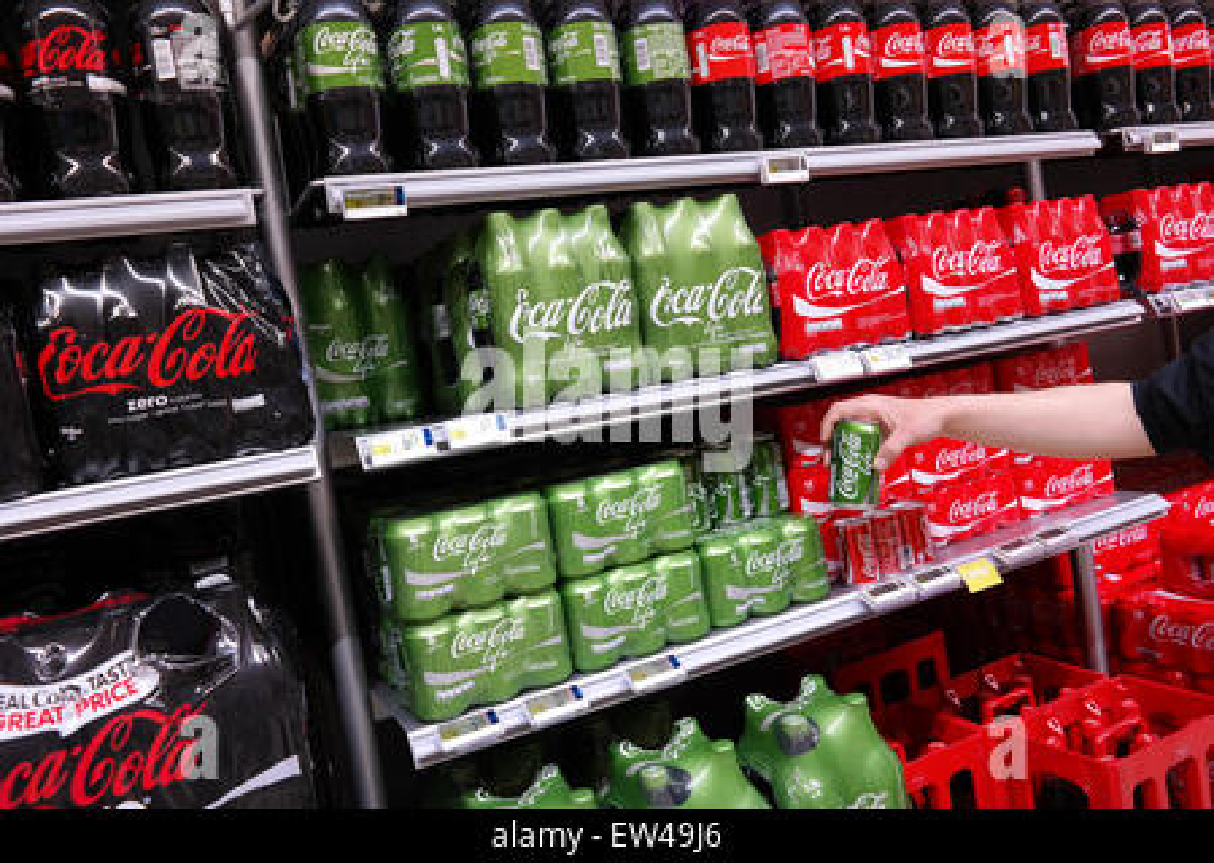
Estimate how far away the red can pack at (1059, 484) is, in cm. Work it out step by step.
Edges: (1017, 490), (1114, 474)
Real size ≈ 26.8 cm
Size in pixels = √((1114 − 1017)² + (490 − 474)²) = 98 px
Focal length ≈ 970 px
Depth = focal length × real size / size in pixels = 970 × 26.8 / 98 = 265.3 cm
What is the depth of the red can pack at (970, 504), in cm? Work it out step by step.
Edges: (926, 519), (1017, 493)
Real size ≈ 24.5 cm
Size in pixels = √((1017 − 926)² + (519 − 493)²) = 95 px
Depth = focal length × real size / size in pixels = 970 × 24.5 / 95 = 250.2 cm
